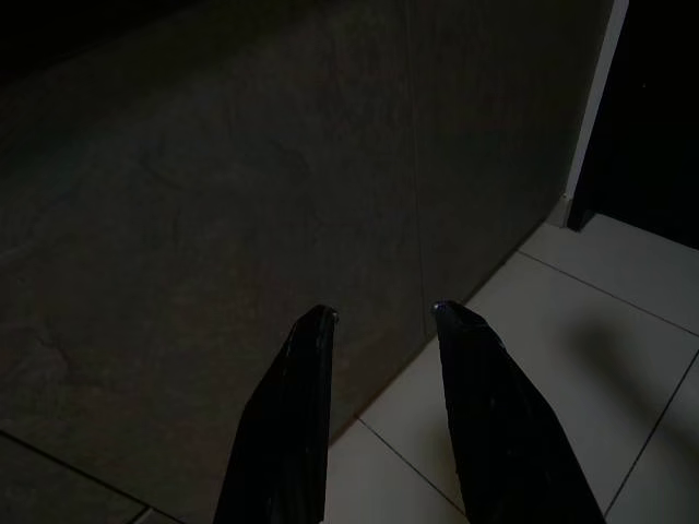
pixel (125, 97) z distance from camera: 12in
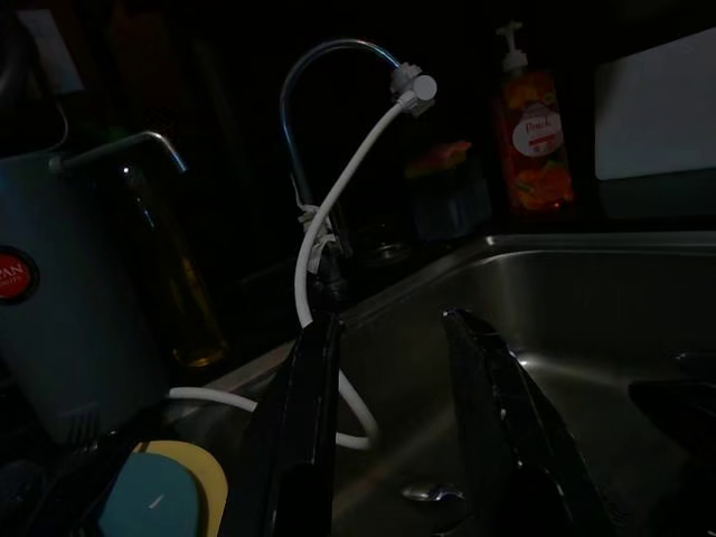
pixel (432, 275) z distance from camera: 26in
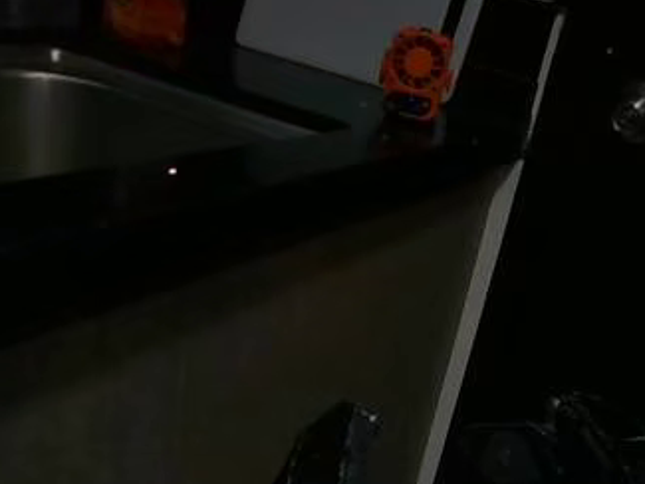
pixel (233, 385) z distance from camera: 25in
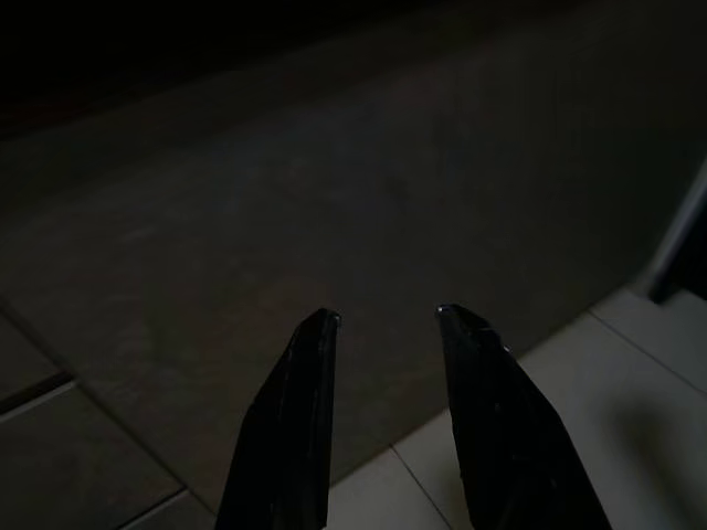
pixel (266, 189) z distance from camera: 14in
